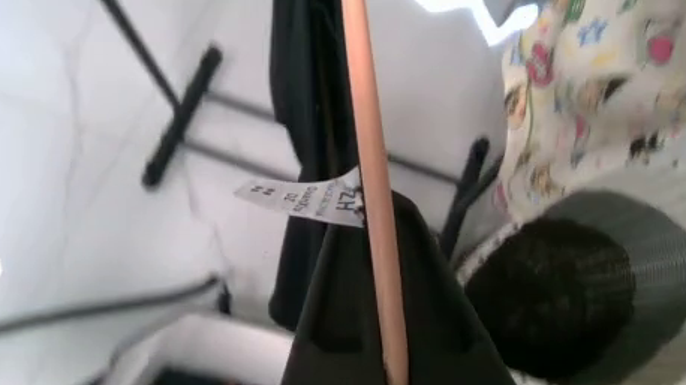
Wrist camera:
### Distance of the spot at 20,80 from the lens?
128.3 cm

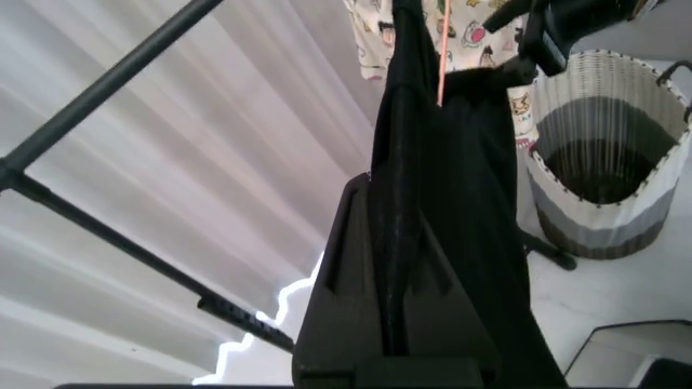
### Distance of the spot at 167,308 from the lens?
135.4 cm

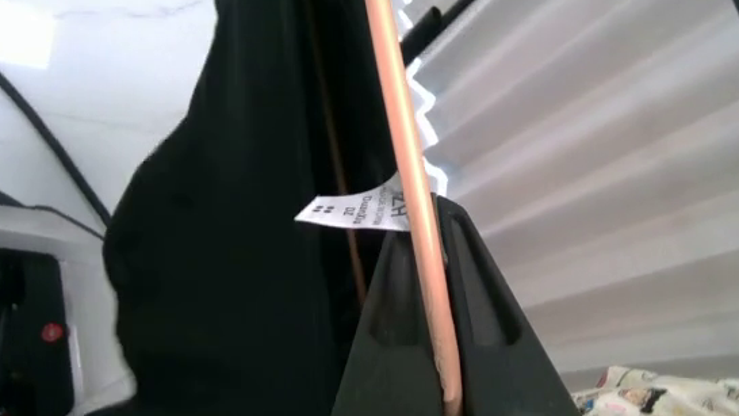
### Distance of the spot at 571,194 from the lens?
119.6 cm

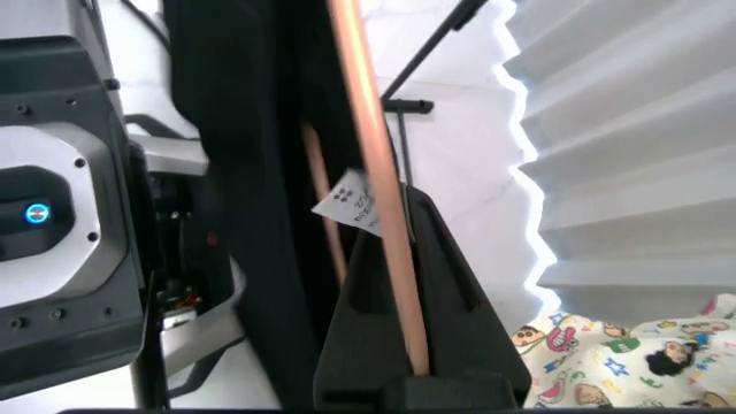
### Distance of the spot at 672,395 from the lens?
43.0 cm

